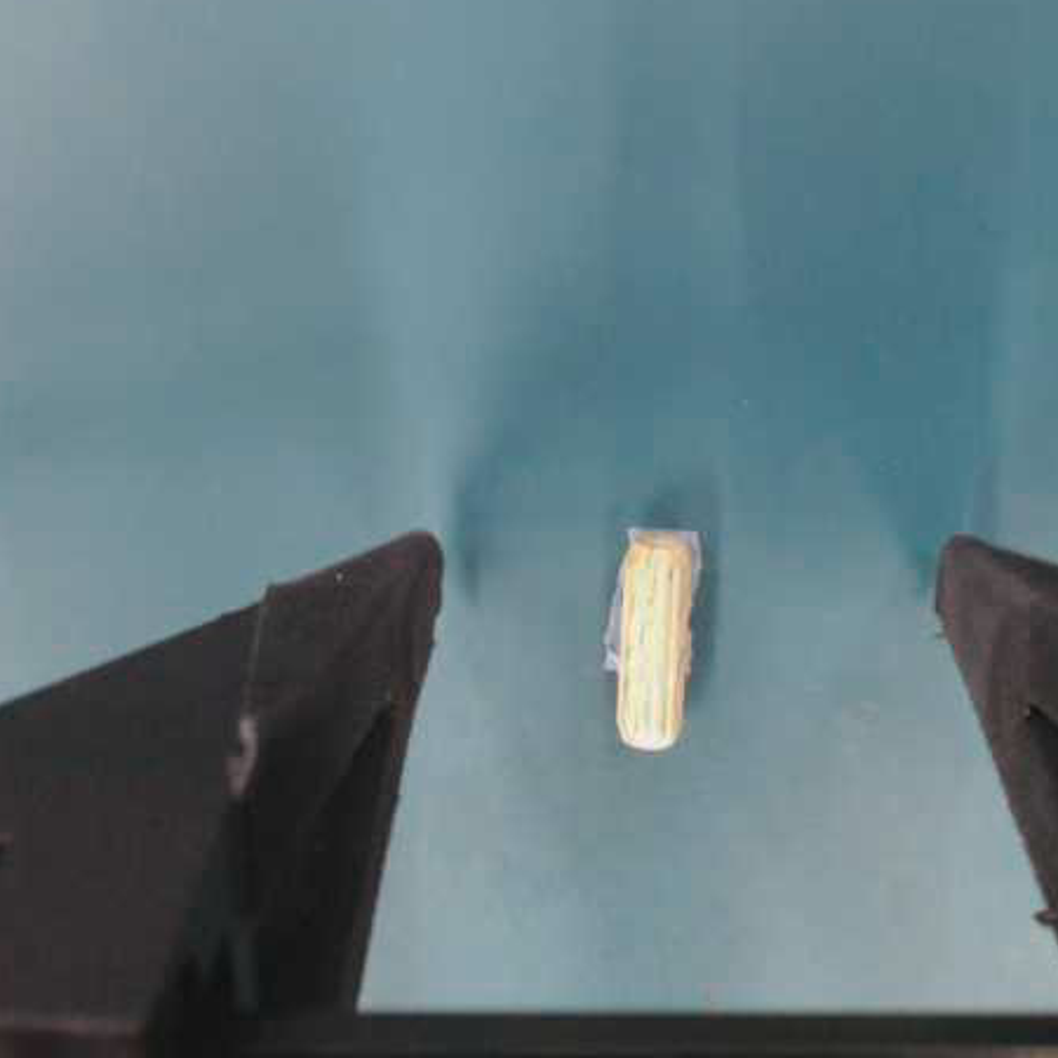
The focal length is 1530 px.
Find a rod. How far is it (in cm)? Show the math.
Location: (654, 635)
Opposite edges: (638, 748), (661, 531)
Size in pixels = sqrt((661 - 638)**2 + (748 - 531)**2) = 218 px
Actual size ~ 2.2 cm
Distance from the camera = focal length * actual size / size in pixels = 1530 * 2.2 / 218 = 15.4 cm
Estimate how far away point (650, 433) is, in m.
0.15
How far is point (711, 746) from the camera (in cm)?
16.4
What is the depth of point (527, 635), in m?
0.16
